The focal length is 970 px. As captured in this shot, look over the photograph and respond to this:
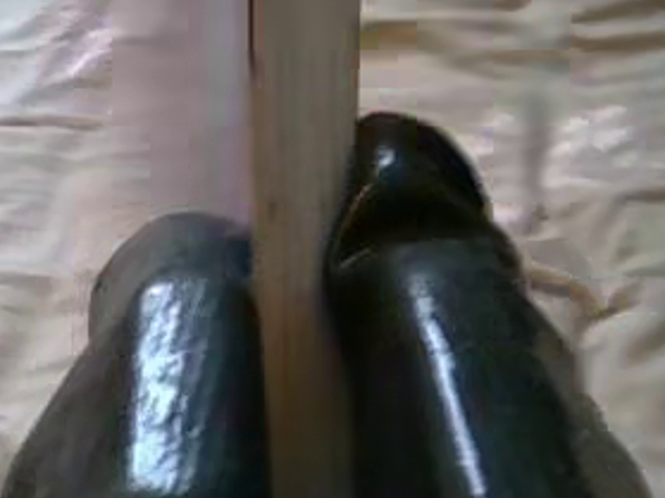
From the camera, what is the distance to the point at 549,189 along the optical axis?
54.5 cm

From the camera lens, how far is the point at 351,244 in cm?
7.6

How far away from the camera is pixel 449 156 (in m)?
0.08

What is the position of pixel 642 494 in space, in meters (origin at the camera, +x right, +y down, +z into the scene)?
(0.024, 0.019, 0.076)

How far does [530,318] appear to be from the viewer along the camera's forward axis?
7.1 cm

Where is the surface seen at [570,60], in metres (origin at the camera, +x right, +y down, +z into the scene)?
(0.146, -0.117, 0.615)

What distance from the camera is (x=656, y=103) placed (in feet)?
1.92

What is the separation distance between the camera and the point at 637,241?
20.26 inches

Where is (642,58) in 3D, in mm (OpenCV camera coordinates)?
(189, -117, 612)

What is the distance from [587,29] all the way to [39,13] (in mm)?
375

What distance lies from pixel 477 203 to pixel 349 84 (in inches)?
0.57

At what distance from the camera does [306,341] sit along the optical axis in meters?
0.08

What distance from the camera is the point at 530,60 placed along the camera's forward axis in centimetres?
61.7

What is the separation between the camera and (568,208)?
53.4 cm
